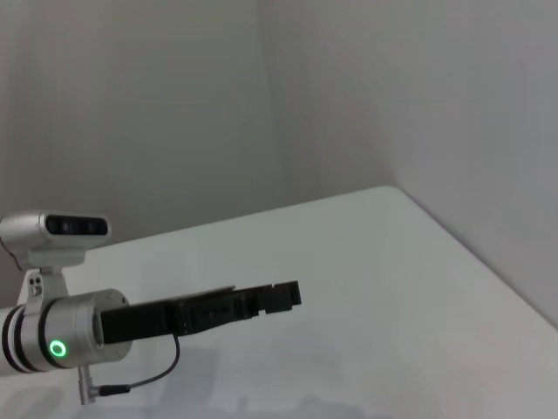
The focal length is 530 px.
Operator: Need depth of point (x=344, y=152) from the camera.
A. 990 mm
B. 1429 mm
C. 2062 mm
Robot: A.
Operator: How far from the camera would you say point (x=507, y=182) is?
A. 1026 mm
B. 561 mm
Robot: B.
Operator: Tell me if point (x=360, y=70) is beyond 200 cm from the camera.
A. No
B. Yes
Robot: A.
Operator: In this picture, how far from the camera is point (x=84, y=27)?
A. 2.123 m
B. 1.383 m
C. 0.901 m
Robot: C.
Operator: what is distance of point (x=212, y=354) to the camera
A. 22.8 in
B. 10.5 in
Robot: A.
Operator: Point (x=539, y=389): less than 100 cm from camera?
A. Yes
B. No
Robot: A.
